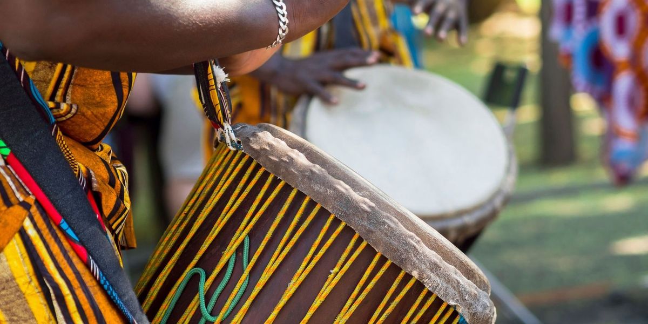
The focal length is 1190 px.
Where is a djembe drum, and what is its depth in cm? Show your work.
Pixel: (418, 145)
Edge pixels: (302, 98), (508, 197)
Size in pixels = sqrt((508 - 302)^2 + (197 - 98)^2) = 229 px
Actual size ≈ 33.1 cm
Depth = focal length * actual size / size in pixels = 1190 * 33.1 / 229 = 172.0 cm
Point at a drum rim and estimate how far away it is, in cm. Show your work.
Pixel: (437, 217)
Edge pixels: (297, 101), (503, 204)
Size in pixels = sqrt((503 - 297)^2 + (204 - 101)^2) = 230 px
Actual size ≈ 32.9 cm
Depth = focal length * actual size / size in pixels = 1190 * 32.9 / 230 = 170.2 cm
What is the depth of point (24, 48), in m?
1.051
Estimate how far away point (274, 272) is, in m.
1.216
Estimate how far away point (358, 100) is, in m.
1.767
